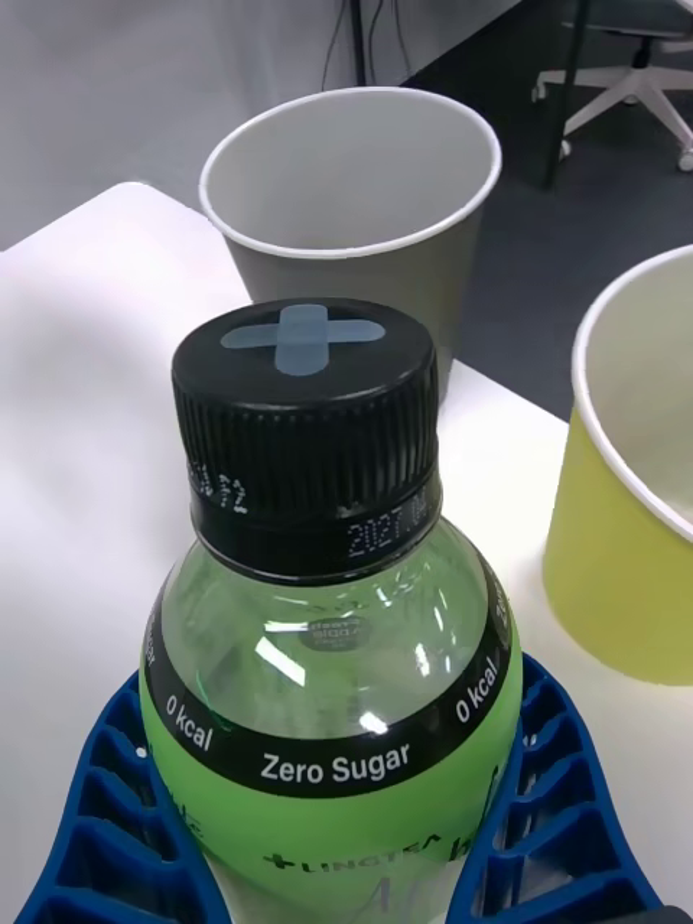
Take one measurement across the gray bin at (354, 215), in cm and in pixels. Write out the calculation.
Real size ≈ 19.4 cm
Edge pixels: (200, 190), (472, 256)
Size in the image = √((472 - 200)² + (256 - 190)²) = 280 px
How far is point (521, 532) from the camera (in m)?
0.469
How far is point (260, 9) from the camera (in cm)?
170.2
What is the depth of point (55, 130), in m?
1.456
